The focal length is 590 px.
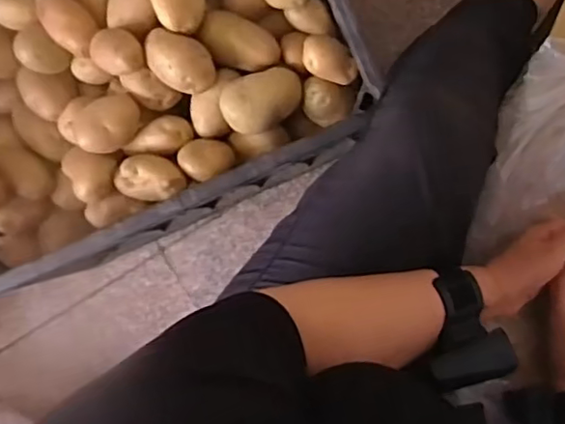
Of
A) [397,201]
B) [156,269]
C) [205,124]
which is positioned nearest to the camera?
[397,201]

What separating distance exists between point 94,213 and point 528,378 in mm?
464

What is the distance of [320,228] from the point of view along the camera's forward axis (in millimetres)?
458

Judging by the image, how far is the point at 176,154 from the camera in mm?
629

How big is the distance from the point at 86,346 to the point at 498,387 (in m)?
0.60

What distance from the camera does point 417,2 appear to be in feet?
2.64

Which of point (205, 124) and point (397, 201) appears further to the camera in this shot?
point (205, 124)

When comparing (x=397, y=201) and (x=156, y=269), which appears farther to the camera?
(x=156, y=269)

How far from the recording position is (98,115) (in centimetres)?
61.4

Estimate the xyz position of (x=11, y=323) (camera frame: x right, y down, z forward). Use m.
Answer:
(-0.371, 0.160, 0.948)

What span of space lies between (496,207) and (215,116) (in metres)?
0.30

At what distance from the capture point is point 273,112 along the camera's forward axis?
1.926 feet

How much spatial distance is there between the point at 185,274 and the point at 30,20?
38.3 cm

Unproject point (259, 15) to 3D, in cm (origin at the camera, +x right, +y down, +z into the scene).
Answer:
(-1.7, -19.5, 60.7)

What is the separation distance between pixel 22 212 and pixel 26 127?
0.09 metres

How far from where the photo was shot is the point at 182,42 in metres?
0.58

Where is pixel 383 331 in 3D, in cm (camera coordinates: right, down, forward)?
(7.5, 8.7, 41.8)

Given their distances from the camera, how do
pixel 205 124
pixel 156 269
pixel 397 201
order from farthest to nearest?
pixel 156 269
pixel 205 124
pixel 397 201

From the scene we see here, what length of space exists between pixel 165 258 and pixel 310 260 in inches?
18.30

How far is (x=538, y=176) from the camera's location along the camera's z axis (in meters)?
0.46

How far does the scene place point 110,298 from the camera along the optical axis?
2.953ft

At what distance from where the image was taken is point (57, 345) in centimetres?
92.9
